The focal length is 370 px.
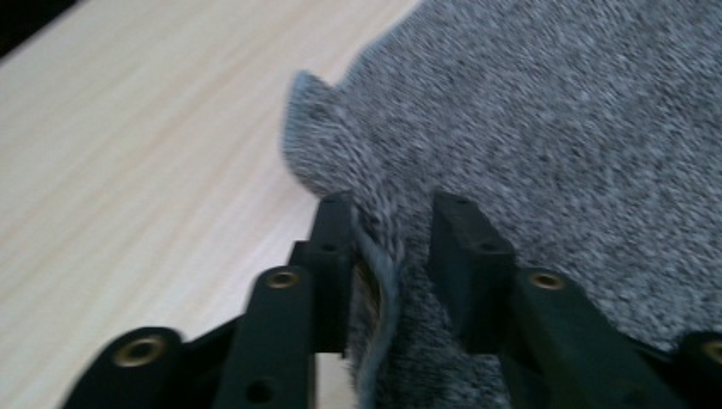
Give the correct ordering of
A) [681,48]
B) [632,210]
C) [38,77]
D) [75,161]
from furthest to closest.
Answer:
[38,77] > [75,161] > [681,48] > [632,210]

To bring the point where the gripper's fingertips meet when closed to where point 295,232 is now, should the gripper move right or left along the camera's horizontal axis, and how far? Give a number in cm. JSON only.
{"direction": "left", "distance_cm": 3.9}

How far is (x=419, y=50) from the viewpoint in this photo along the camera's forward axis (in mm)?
194

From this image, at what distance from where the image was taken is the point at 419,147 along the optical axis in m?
0.17

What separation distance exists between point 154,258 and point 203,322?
45 millimetres

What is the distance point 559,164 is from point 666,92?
5.6 centimetres

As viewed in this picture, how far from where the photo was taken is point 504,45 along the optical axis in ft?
0.60

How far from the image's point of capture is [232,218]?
175 millimetres

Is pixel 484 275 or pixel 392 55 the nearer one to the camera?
pixel 484 275

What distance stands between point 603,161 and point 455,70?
0.08m

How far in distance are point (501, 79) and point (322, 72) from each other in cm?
9.3

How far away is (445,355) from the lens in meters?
0.11

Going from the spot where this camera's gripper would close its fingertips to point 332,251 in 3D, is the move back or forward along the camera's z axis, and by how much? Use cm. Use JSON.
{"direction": "back", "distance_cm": 3.5}

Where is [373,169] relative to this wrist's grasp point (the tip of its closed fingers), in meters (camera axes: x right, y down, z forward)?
(-0.005, -0.022, 0.035)

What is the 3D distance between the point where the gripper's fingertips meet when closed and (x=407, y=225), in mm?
34

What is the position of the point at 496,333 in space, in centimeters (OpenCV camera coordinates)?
(2.9, 2.8, 8.0)

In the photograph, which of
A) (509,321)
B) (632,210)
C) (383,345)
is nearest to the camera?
(509,321)

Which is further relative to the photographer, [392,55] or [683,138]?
[392,55]

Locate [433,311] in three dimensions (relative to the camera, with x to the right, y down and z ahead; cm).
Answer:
(2.3, 3.4, 11.7)

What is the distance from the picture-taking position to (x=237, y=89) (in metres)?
0.21

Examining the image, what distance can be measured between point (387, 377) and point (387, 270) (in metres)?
0.03

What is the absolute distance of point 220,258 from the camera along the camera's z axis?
16.7 cm

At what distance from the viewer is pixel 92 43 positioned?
266 mm

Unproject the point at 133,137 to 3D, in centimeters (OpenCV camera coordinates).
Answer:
(-13.2, -3.9, 21.4)

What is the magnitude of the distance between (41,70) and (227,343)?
1.022 ft

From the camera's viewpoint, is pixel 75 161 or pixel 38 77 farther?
pixel 38 77

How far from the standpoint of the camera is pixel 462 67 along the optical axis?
183 millimetres
